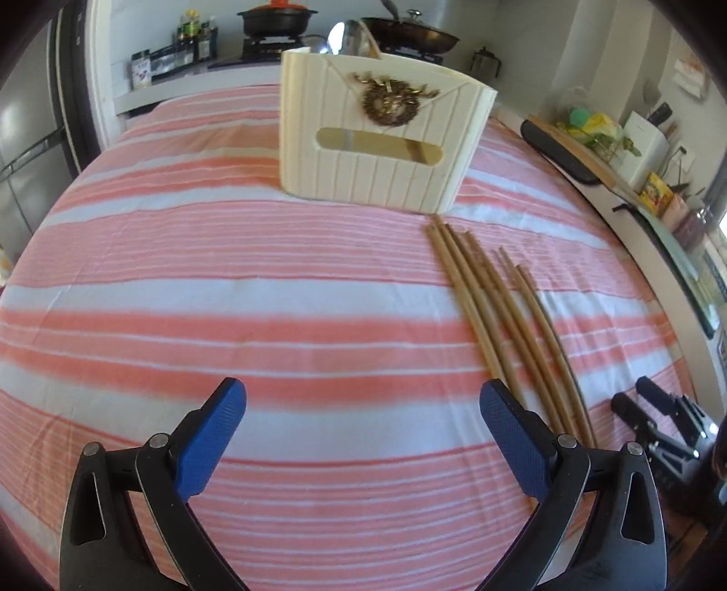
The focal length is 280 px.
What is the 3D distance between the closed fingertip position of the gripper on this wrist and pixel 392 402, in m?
0.025

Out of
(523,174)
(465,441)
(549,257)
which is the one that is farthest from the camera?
(523,174)

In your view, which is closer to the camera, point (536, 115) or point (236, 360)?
point (236, 360)

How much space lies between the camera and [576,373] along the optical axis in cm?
16.4

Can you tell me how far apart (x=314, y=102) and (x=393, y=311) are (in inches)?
6.07

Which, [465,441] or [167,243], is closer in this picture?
[465,441]

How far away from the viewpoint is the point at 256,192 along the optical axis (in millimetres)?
221

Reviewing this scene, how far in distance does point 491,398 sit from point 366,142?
184 mm

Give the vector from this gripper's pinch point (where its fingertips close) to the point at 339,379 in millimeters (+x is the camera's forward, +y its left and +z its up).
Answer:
(10, 11, -6)

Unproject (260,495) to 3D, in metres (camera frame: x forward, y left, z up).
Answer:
(0.099, 0.046, -0.088)

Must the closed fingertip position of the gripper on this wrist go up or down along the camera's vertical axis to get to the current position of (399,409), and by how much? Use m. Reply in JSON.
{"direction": "down", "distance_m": 0.020}

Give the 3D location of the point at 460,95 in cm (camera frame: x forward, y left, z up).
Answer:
(14.6, -6.8, 14.1)

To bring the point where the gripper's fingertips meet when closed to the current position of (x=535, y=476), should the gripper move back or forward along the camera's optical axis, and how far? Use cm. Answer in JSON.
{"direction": "back", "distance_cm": 7.3}

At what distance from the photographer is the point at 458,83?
0.455 feet

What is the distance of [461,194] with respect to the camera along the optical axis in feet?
0.889

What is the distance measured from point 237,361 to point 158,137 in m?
0.391

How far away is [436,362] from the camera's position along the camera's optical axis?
15.4 cm

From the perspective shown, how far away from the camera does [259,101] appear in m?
0.394

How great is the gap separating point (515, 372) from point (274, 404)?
14.5cm

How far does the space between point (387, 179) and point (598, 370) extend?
24.0 centimetres

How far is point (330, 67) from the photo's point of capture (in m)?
0.136

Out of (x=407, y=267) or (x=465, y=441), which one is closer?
(x=465, y=441)

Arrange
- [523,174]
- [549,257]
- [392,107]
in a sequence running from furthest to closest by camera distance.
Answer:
[523,174] > [549,257] > [392,107]

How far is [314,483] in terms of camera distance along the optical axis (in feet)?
0.352

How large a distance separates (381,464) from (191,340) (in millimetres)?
121

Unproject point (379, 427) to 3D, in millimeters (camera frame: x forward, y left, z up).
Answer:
(128, -9, -62)

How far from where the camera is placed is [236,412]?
9.7 centimetres
